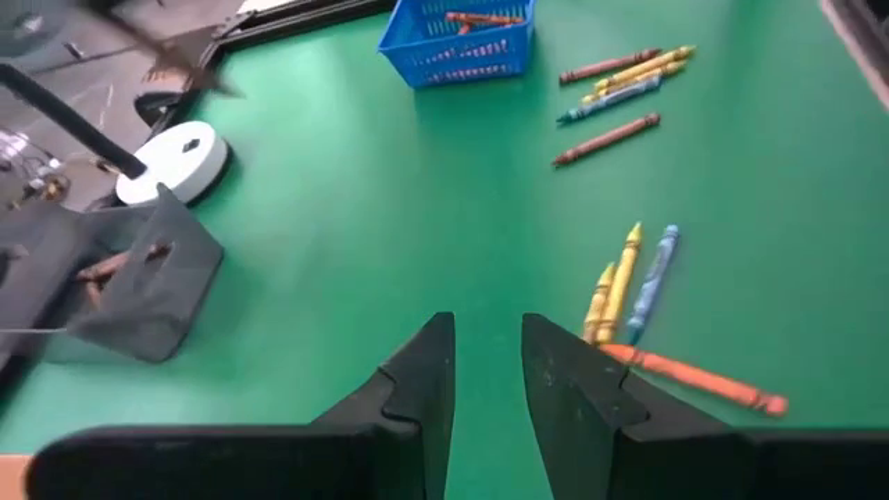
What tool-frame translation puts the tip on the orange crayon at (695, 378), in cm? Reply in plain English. Measured from the fingertips in the gripper frame, the orange crayon at (695, 378) lies 12.2 cm to the right, 9.0 cm down and 10.8 cm forward.
